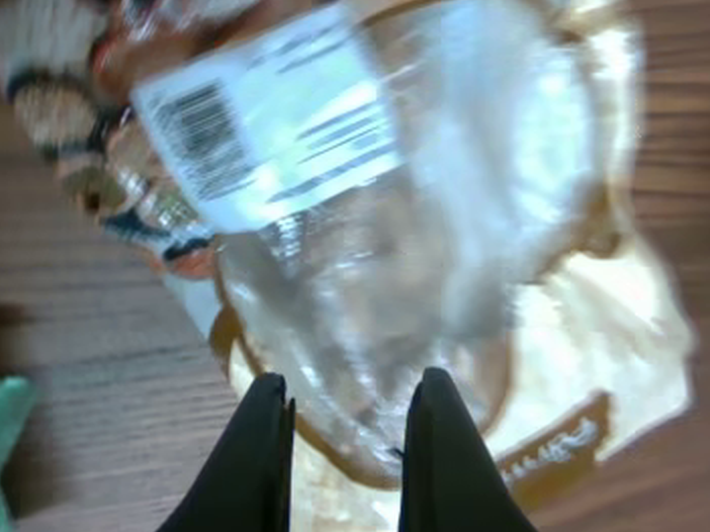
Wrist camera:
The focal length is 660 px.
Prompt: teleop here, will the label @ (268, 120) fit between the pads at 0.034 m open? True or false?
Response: False

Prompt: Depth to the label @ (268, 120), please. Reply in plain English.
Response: I'd estimate 0.150 m.

